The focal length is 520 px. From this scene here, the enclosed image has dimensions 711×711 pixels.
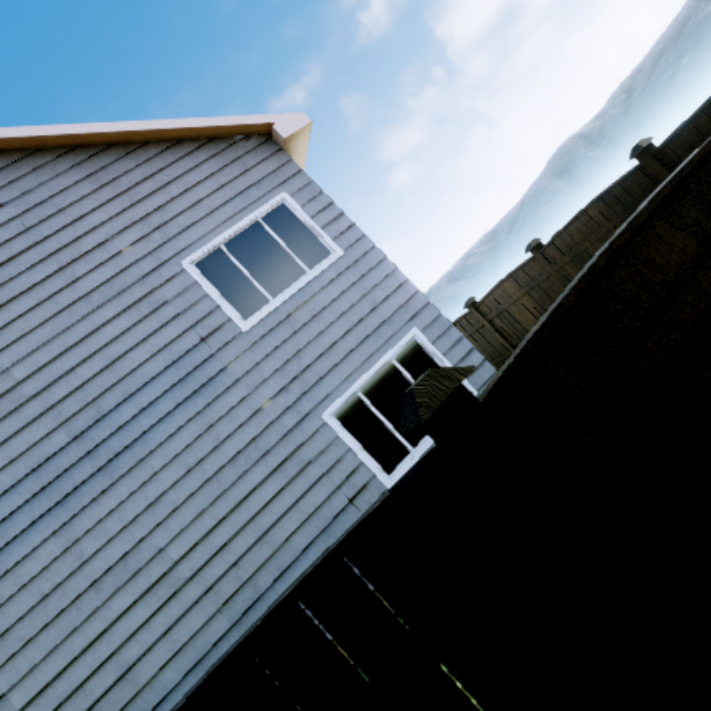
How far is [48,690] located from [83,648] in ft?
1.60

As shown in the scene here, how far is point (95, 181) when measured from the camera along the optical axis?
7.66m

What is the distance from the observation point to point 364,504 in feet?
23.7

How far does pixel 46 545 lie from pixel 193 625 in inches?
76.9

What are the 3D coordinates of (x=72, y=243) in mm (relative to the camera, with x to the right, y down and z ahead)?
(-3938, -1589, 7369)

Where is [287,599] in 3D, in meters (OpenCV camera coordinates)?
(-0.23, 0.83, 1.87)

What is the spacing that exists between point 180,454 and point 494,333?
8453mm

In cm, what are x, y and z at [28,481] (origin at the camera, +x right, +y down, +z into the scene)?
(-390, 149, 655)

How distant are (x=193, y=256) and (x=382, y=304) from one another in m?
2.89

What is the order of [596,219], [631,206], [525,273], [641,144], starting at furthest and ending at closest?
[525,273]
[596,219]
[631,206]
[641,144]

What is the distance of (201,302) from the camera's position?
296 inches

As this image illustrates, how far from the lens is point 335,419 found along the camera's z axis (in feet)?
24.5

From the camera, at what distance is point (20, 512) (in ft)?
21.2

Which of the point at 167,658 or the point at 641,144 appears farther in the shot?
the point at 641,144

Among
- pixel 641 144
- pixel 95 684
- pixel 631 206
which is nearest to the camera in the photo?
pixel 95 684

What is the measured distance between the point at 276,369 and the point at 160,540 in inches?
100

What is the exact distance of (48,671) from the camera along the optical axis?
6132mm

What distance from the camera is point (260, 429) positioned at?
7204 millimetres

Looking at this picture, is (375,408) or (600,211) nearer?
(375,408)

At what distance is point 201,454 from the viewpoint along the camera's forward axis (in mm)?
6986

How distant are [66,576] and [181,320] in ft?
10.9

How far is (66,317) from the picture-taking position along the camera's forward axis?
23.3 feet

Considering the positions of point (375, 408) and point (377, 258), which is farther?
point (377, 258)
